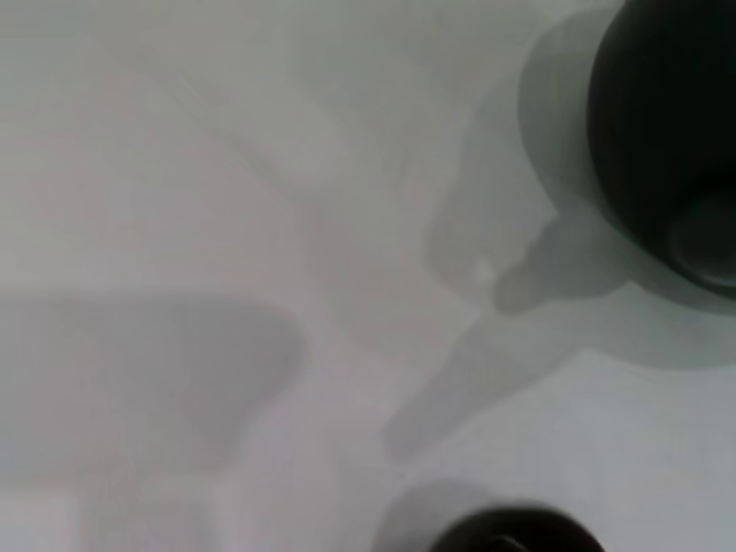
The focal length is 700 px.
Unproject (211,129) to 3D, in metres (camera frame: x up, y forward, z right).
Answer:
(0.048, 0.226, -0.048)

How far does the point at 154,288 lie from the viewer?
0.660ft

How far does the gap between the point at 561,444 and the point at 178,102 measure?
16.1cm

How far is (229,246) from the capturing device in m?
0.211

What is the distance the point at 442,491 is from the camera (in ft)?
0.648

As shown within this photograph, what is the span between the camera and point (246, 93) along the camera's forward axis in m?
0.235

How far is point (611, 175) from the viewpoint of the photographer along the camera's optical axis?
0.228 m

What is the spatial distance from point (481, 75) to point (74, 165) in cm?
14.5

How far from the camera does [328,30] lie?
0.254 metres

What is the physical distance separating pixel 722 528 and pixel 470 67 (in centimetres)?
17.5

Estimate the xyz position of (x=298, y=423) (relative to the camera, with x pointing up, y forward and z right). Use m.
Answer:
(-0.040, 0.195, -0.017)

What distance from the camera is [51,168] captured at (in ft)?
0.689

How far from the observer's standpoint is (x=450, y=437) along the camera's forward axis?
0.204 metres

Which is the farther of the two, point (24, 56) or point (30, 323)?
point (24, 56)

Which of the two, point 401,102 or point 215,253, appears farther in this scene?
point 401,102

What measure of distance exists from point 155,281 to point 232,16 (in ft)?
0.343

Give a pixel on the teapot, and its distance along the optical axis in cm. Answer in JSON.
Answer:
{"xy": [660, 116], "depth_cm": 20.1}

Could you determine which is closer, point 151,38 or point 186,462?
point 186,462
